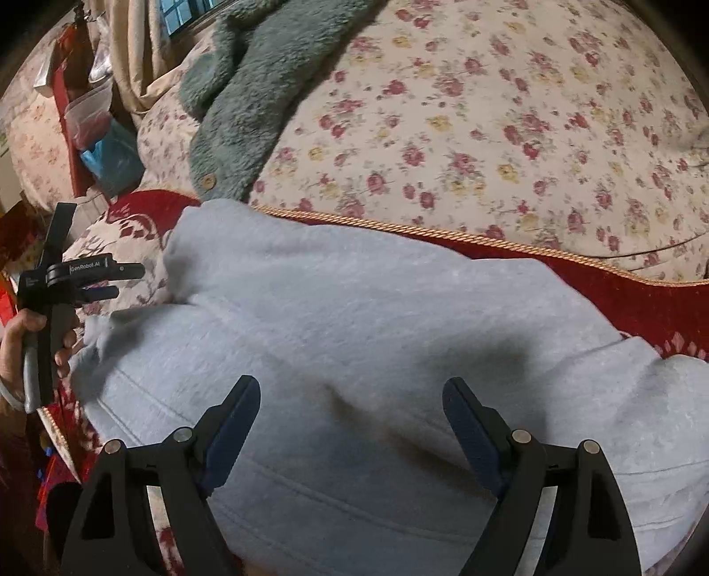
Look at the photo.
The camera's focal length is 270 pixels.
Q: Does the spot at <167, 192> fall at a range of less than 200 millimeters from the camera? Answer in JSON.
A: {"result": false}
Q: Does the spot at <177, 397> fall at a range of less than 80 millimeters from the camera? Answer in JSON.
A: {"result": false}
Q: Does the spot at <552, 289> fall at a range of less than 100 millimeters from the camera? Answer in JSON.
A: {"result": false}
Q: Does the spot at <142, 198> fall at a range of less than 900 millimeters from the camera? Answer in JSON.
A: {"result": true}
Q: Does the spot at <490, 371> fall at a range of less than 200 millimeters from the camera? Answer in JSON.
A: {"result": true}
Q: Does the spot at <326, 124> fall at a range of less than 700 millimeters from the camera? Answer in JSON.
A: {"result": true}
Q: I'd like the distance from the camera to the spot at <216, 414>. Measure in millimetres. A rough figure will do. Answer in JSON.
A: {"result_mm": 79}
Q: Estimate the true distance between the spot at <552, 289> and the spot at <167, 192>. Measure in millimetres. A rough figure will do. Answer in JSON.
A: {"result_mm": 691}
